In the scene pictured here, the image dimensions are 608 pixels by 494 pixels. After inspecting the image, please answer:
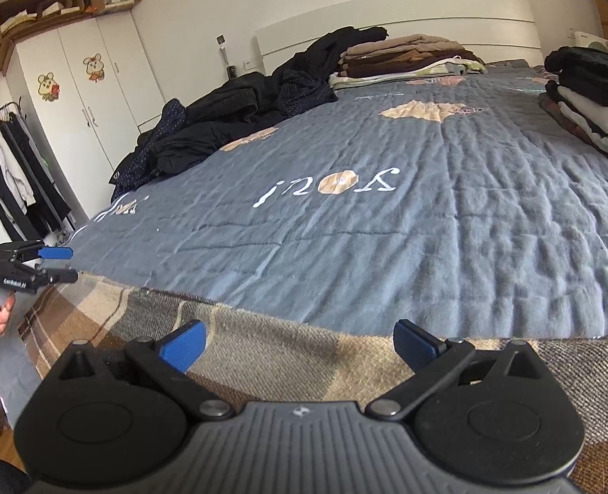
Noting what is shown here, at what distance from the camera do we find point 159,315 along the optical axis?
25.6cm

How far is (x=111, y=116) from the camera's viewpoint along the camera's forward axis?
5.839 feet

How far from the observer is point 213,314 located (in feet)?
0.731

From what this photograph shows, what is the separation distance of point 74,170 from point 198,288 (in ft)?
6.802

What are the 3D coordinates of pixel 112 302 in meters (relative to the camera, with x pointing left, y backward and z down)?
(0.241, -0.306, 0.069)

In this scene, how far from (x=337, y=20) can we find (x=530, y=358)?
1857mm

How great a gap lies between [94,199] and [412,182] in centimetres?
221.1

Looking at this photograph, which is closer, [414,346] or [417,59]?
[414,346]

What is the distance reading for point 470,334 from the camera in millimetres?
169

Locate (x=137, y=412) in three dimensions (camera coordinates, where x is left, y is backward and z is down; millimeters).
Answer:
(35, -47, 35)

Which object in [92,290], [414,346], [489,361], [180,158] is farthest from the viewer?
[180,158]

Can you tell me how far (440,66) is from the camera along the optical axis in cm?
100.0

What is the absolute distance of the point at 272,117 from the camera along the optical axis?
0.905m

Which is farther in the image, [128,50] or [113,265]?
[128,50]

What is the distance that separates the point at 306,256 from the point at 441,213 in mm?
148

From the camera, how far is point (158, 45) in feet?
6.098

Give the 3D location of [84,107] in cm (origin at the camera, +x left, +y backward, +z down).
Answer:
(163.4, -154.3, -106.0)

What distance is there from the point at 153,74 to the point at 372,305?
2.827m

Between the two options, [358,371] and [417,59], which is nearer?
[358,371]

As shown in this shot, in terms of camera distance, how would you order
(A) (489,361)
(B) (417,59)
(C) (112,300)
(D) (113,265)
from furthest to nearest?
(B) (417,59), (D) (113,265), (C) (112,300), (A) (489,361)

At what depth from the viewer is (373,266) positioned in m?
0.253

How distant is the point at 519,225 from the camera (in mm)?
226

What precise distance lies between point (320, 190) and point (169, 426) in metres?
0.370
